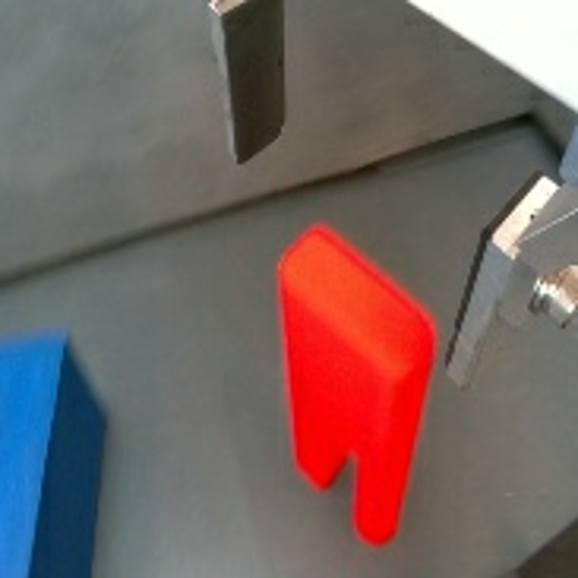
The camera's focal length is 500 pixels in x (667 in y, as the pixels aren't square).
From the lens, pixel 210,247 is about 31 centimeters away.
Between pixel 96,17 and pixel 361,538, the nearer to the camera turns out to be pixel 361,538.
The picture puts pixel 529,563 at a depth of 19 centimeters.
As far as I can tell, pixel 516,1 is 7 centimeters from the camera.
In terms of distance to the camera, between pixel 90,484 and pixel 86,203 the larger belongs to pixel 86,203.
